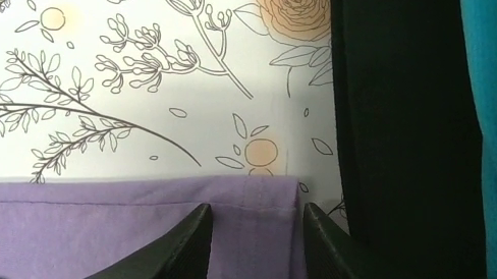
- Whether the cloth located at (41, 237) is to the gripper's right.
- No.
